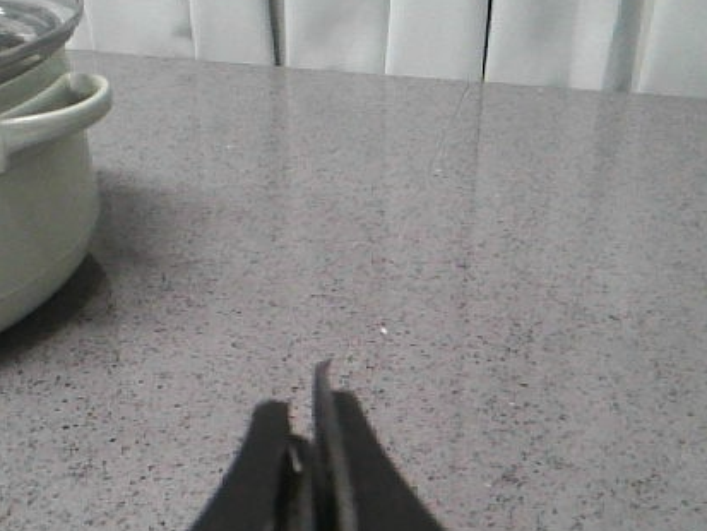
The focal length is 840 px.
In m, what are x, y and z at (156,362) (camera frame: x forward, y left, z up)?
(0.407, 0.096, -0.047)

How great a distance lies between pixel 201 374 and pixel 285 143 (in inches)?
11.10

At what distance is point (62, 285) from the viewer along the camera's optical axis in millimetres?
462

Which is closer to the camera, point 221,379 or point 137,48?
point 221,379

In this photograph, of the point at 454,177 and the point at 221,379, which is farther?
the point at 454,177

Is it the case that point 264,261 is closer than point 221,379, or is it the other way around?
point 221,379

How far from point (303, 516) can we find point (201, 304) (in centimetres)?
36.4

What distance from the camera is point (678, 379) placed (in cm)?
40.7

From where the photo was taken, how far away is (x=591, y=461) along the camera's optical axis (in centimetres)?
36.0

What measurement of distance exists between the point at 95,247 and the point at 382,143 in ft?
0.794

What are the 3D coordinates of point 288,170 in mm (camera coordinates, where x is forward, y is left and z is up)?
(599, 47, 68)

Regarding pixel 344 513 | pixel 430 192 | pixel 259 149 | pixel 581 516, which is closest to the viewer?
pixel 344 513

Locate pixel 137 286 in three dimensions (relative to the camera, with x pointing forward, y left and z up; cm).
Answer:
(46.5, 12.1, -1.2)

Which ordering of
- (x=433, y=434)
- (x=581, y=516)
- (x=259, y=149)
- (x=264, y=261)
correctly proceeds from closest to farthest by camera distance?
(x=581, y=516) < (x=433, y=434) < (x=264, y=261) < (x=259, y=149)

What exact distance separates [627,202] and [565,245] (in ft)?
0.246

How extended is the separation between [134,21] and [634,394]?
0.623 m

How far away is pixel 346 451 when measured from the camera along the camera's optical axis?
97 millimetres

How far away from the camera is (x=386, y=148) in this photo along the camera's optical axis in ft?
2.077

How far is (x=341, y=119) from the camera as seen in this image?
68.3 cm

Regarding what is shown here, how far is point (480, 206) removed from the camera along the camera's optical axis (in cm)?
55.5

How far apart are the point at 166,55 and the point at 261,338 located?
1.623 feet

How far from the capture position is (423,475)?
35.0cm

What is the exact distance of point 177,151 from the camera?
0.627 metres
